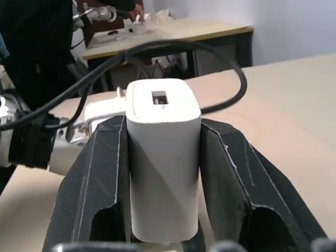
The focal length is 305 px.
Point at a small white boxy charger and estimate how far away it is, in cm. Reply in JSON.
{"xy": [162, 157], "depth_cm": 8.9}
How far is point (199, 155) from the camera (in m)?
0.092
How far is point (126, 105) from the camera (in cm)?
9.5
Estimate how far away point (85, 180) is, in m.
0.064
